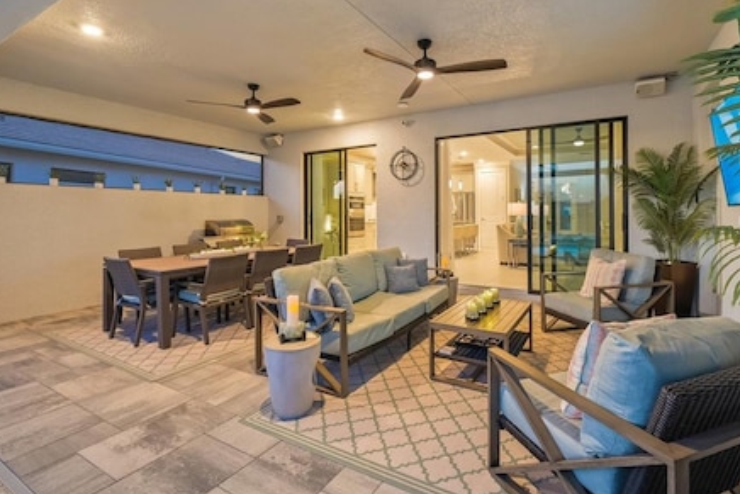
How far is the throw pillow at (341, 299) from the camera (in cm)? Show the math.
Edge pixels: (333, 276), (349, 322)
Physical size ≈ 39.0 cm
Apparent size = √((349 - 333)² + (322 - 276)²) = 49 px
Focal length ≈ 390 px
Depth = focal length × physical size / apparent size = 390 × 39.0 / 49 = 310.4 cm
